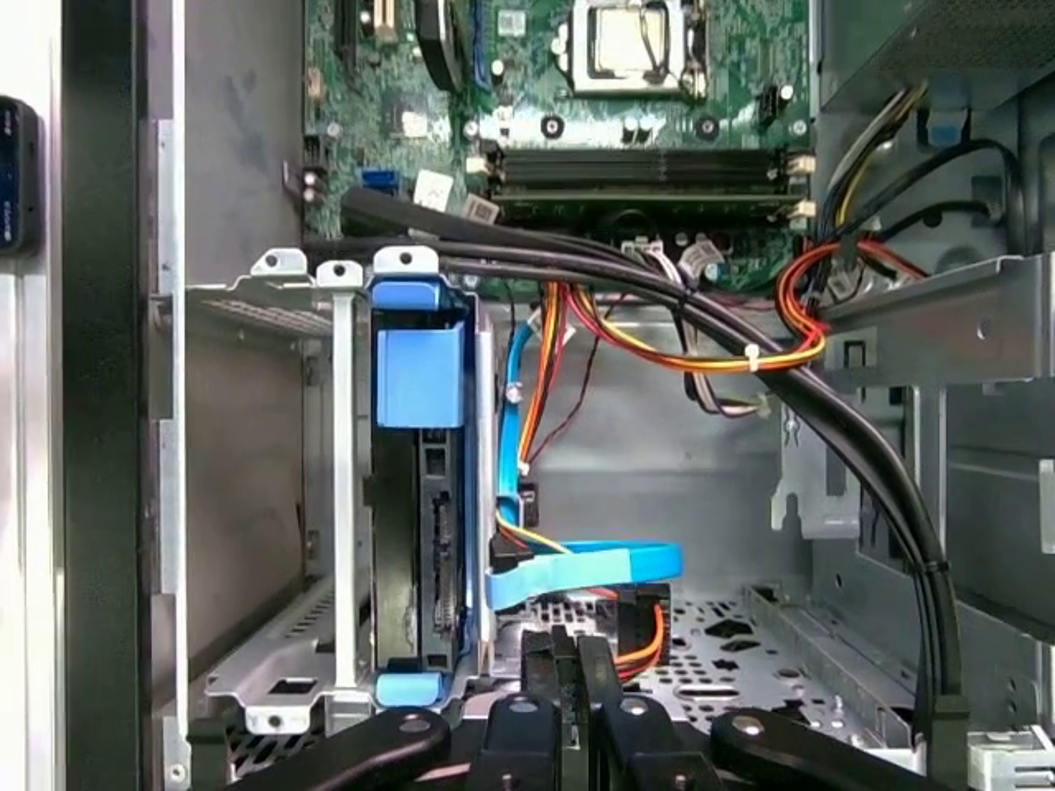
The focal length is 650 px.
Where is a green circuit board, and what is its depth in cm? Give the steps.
Location: (375, 107)
Endpoints: (305, 118), (808, 118)
Size in pixels = 808 - 305 = 503 px
Real size ≈ 24.2 cm
Depth = focal length * real size / size in pixels = 650 * 24.2 / 503 = 31.3 cm
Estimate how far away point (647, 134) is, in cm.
30.9
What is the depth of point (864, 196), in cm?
31.7
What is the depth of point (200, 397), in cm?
22.1
